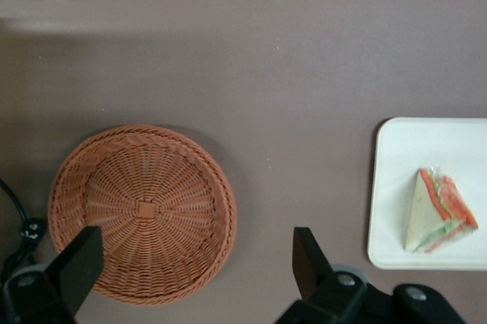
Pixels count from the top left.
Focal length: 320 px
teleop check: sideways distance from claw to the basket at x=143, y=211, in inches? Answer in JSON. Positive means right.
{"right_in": -4.7}
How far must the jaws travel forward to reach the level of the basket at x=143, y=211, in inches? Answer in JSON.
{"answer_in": 13.8}
